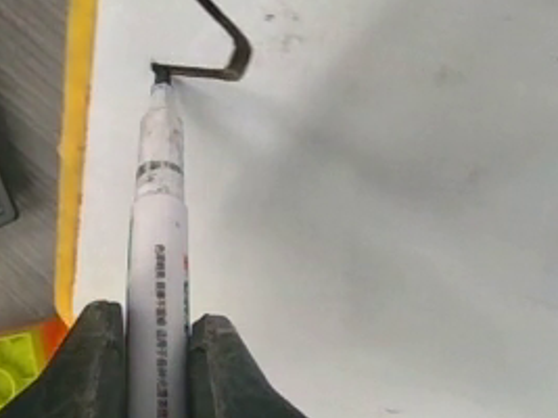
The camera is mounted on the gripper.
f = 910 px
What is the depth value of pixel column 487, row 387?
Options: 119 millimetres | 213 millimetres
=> 213 millimetres
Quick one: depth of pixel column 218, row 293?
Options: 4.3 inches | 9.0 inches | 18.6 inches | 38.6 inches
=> 9.0 inches
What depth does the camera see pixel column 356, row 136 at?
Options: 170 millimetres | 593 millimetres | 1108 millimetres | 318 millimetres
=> 170 millimetres
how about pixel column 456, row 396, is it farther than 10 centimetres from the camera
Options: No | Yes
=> Yes
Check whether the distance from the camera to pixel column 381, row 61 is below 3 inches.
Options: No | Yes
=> No
